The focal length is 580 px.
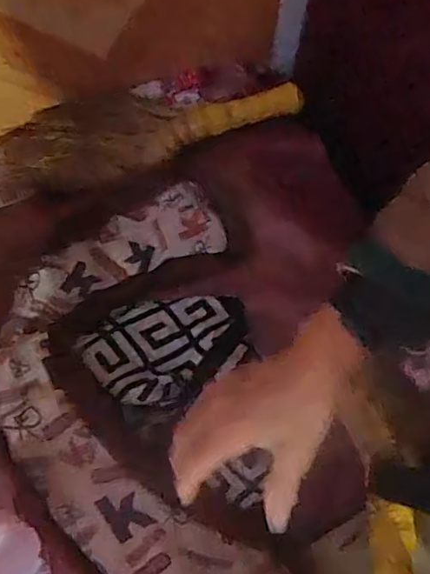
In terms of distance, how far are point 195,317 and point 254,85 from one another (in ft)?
1.121

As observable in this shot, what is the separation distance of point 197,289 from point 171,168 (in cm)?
14.8

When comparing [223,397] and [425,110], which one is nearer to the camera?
[223,397]

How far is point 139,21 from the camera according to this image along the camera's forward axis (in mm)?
642

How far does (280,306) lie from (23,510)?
0.303m

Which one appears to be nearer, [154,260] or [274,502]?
[274,502]

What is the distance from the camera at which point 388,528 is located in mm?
468

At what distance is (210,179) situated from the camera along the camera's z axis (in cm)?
64.0

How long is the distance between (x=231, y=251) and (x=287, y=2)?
0.338 meters

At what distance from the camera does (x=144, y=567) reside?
44.5 cm

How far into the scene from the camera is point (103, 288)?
0.581 meters

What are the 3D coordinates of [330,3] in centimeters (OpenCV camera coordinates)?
(14.6, -35.6, 73.0)

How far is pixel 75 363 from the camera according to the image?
540mm

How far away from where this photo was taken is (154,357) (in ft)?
1.812

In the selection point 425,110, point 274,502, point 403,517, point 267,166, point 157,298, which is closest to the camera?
point 274,502

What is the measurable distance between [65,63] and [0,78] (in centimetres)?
7.2

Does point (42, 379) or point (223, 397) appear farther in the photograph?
point (42, 379)

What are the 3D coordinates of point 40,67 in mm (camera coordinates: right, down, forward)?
(-189, -237, 627)

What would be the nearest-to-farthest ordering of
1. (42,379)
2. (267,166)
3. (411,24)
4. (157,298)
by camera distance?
(42,379)
(157,298)
(267,166)
(411,24)

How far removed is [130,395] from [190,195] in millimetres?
222

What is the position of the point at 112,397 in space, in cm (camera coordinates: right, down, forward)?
(-9.3, 10.1, 52.2)

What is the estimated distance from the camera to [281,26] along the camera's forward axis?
738 mm

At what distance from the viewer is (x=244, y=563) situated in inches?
17.86
